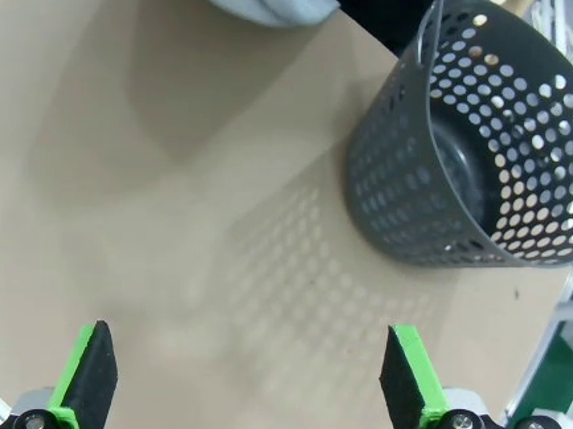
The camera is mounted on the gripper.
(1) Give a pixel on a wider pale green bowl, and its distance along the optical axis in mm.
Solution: Not in the image.
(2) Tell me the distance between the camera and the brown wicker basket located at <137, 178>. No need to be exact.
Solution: Not in this picture.
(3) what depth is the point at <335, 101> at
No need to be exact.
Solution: Around 545 mm.
